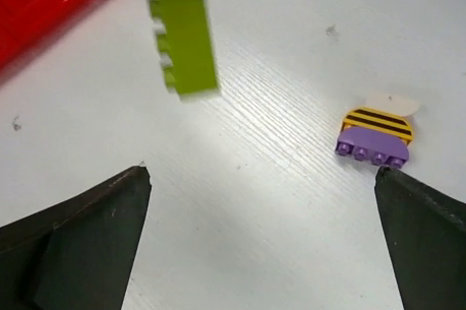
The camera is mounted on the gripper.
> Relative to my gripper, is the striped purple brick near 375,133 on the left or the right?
From what I can see, right.
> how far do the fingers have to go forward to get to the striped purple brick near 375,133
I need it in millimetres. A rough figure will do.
141 mm along the approach axis.
